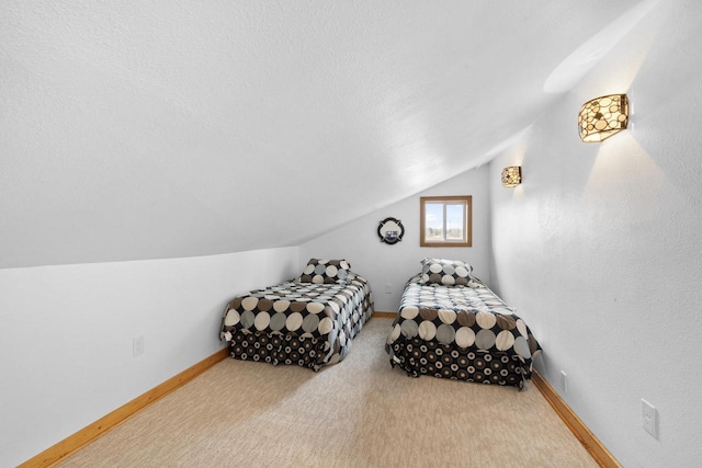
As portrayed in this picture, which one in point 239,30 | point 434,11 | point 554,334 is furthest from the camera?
point 554,334

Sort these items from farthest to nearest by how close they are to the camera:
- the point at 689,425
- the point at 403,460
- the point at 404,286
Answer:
the point at 404,286 > the point at 403,460 > the point at 689,425

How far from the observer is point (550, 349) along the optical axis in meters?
2.30

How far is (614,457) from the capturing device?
1.52 m

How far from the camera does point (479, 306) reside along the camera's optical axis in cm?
281

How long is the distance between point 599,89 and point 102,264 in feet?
9.35

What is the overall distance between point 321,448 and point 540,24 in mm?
2113

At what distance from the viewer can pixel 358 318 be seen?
3662 millimetres

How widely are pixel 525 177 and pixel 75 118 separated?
3005 mm

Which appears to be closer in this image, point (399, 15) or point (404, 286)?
point (399, 15)

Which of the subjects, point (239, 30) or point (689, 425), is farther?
point (689, 425)

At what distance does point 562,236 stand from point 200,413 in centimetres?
255

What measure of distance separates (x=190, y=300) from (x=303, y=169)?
5.25ft

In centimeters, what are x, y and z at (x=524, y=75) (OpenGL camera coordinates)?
(85, 78, -160)

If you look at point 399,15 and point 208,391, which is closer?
point 399,15

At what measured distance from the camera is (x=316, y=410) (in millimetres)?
2074

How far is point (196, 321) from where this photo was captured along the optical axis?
8.65ft

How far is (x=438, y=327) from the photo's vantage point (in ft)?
8.41

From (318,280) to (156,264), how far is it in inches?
79.8

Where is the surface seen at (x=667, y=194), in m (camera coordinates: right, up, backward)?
(1.20, 0.15, -1.23)

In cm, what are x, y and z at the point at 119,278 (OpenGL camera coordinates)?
(-138, -27, -195)

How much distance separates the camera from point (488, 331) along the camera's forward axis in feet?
8.11

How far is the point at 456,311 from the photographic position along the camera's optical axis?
2.61 meters
